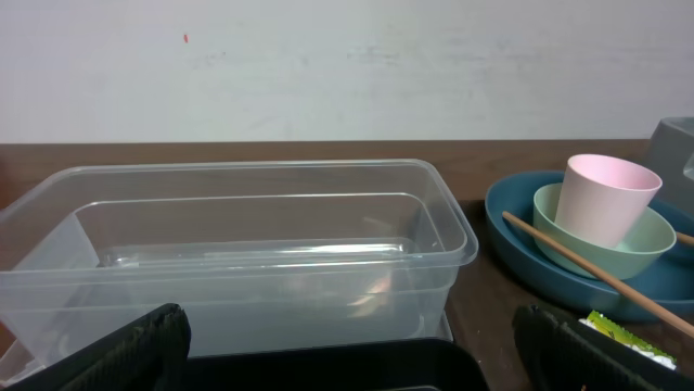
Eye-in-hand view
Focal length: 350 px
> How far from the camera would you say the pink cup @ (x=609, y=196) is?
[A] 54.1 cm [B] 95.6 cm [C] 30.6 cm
C
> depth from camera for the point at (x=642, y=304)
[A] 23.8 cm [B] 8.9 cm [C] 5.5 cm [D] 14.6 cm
A
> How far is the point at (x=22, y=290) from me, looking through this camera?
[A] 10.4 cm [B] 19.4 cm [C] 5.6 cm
B
